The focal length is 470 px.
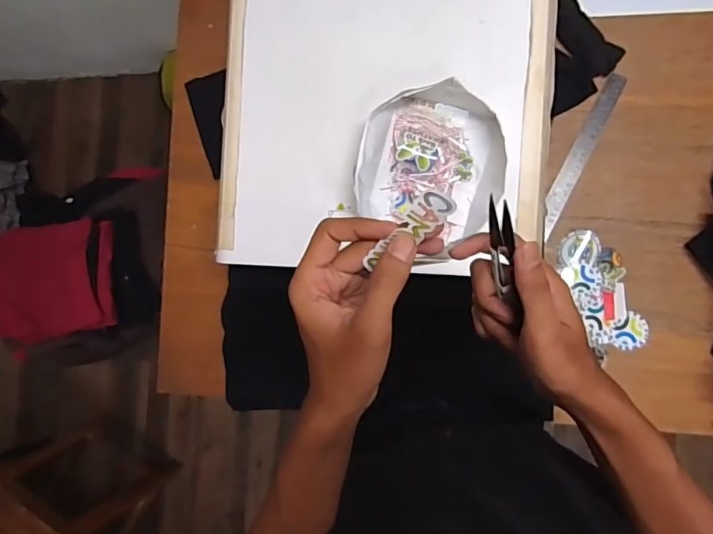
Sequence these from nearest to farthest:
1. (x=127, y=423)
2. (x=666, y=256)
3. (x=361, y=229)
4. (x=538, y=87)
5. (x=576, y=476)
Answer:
(x=361, y=229)
(x=576, y=476)
(x=538, y=87)
(x=666, y=256)
(x=127, y=423)

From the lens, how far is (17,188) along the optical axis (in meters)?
1.747

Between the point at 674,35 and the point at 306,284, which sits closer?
the point at 306,284

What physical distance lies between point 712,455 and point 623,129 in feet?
3.943

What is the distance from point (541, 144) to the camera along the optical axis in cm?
56.4

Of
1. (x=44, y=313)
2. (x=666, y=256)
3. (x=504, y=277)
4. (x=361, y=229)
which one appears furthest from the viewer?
(x=44, y=313)

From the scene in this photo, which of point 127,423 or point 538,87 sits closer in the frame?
point 538,87

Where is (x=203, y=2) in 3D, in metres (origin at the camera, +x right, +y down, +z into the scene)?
(-0.263, -0.453, 0.804)

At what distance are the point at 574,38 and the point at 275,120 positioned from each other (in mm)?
461

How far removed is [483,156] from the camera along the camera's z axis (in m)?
0.558

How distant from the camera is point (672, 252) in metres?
0.697

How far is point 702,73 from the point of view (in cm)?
70.0

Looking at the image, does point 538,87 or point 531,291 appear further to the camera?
point 538,87

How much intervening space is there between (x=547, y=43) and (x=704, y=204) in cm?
34.6

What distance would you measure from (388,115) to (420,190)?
97 millimetres

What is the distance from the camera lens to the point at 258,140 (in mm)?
599

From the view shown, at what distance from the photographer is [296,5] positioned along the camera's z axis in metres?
0.599

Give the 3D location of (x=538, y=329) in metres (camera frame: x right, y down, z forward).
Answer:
(0.124, 0.043, 0.323)

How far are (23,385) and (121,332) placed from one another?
954 mm

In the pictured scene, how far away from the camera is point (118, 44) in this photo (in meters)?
1.790

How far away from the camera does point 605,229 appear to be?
0.711 metres

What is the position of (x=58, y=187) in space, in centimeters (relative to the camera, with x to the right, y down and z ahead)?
(-110.6, -29.4, 170.4)

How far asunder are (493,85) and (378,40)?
151 mm
